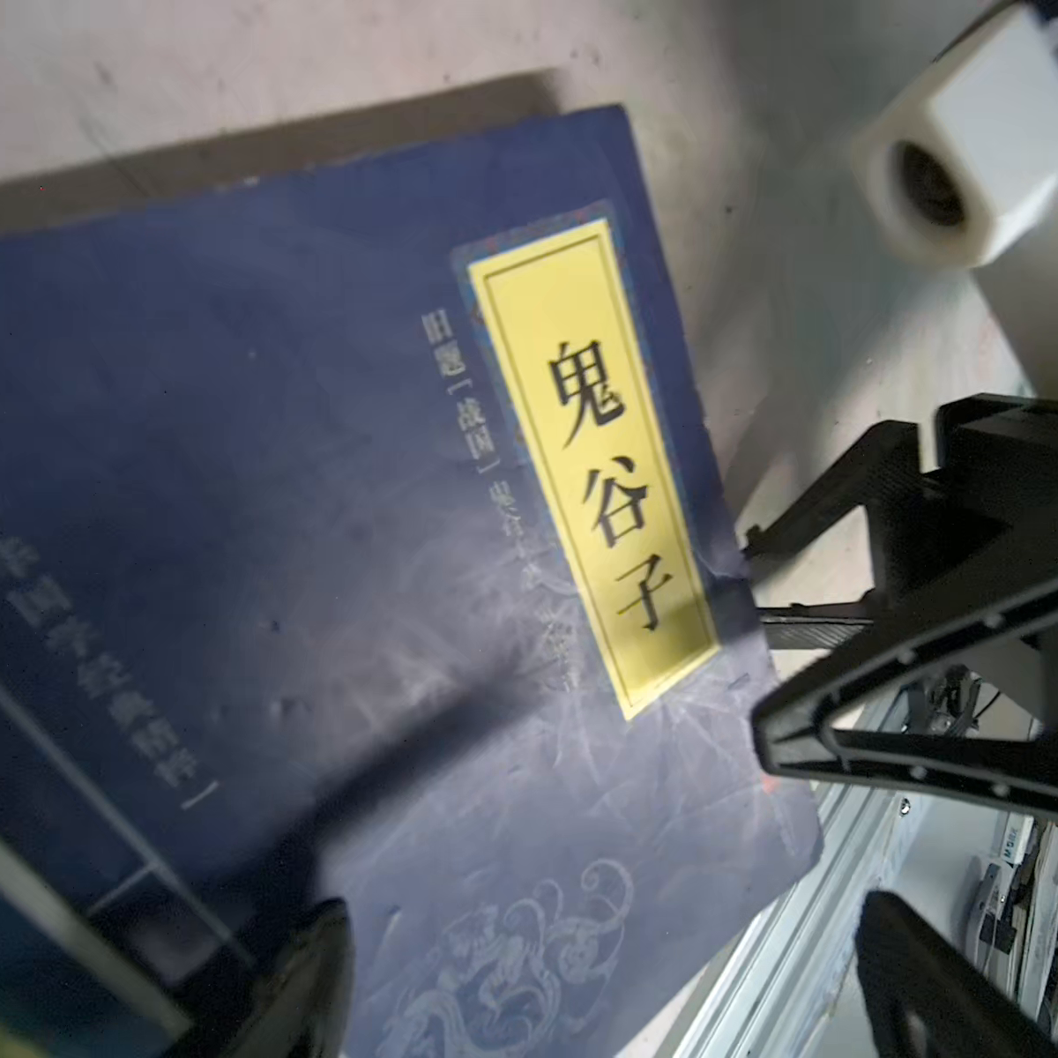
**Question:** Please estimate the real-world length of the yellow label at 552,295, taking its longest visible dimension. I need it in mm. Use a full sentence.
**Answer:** The maximum extent of the yellow label at 552,295 is roughly 88 millimetres.

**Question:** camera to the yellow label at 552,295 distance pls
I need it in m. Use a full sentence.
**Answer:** The yellow label at 552,295 sits 0.102 metres from the camera.

